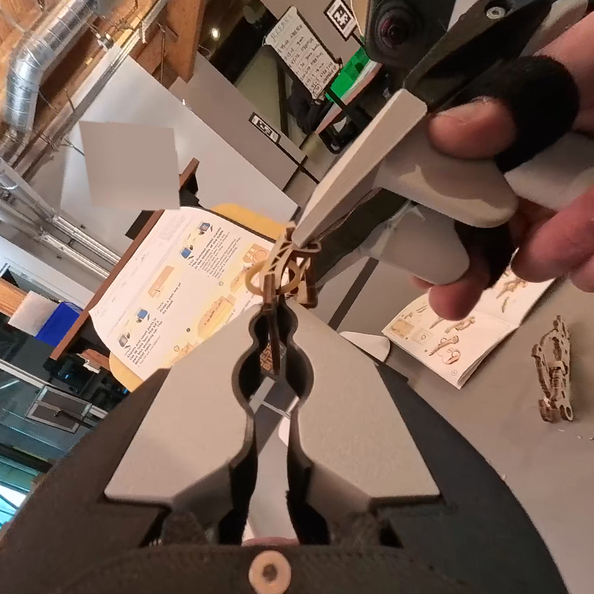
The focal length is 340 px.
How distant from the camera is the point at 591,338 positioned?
1.007 feet

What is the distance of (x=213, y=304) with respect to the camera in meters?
0.511

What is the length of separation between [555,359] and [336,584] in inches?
13.21

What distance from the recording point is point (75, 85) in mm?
4035

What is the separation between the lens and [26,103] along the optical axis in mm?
2911

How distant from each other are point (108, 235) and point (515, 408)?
15.718 ft

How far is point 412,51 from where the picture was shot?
0.719 feet

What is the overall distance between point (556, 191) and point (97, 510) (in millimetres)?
187

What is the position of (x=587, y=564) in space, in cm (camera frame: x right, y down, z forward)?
(18.4, 17.4, 21.2)

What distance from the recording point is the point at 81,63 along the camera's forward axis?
3.958m

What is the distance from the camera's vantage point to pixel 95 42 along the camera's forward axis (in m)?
3.977

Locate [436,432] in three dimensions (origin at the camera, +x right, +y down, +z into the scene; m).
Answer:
(0.030, 0.031, 0.075)

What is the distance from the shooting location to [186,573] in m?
0.043

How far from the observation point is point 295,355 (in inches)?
3.91

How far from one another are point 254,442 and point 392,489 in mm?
29

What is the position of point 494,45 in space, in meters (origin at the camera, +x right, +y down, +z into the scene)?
(0.068, -0.086, 0.138)
